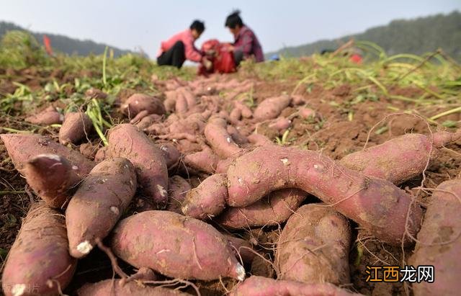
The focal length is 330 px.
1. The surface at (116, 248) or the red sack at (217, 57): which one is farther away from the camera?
the red sack at (217, 57)
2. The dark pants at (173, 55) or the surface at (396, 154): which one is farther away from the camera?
the dark pants at (173, 55)
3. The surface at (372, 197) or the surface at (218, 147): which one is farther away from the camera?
the surface at (218, 147)
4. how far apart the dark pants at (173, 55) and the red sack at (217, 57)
~0.68 metres
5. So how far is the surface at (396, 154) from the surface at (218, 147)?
~0.96 metres
